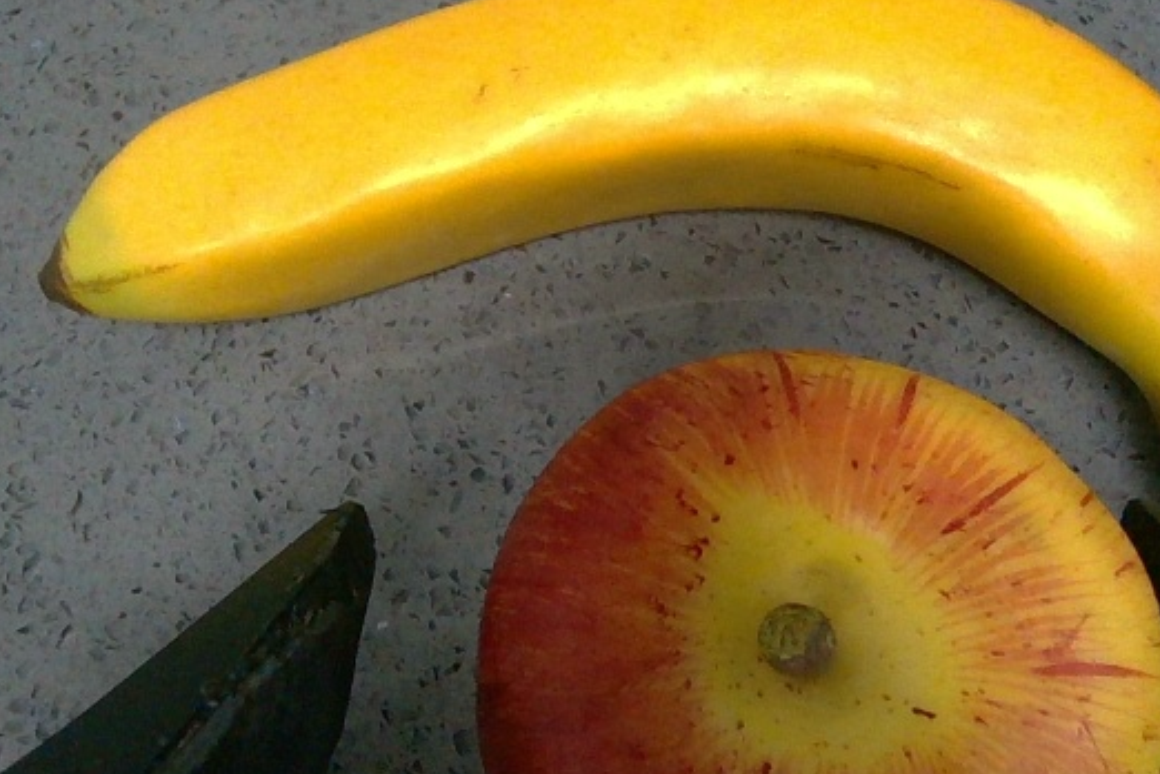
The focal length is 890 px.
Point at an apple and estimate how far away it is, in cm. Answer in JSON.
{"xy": [810, 606], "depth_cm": 7.8}
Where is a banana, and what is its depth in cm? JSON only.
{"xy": [903, 101], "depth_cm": 12.8}
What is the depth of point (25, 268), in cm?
16.0
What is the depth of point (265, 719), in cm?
7.5
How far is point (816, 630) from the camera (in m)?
0.076
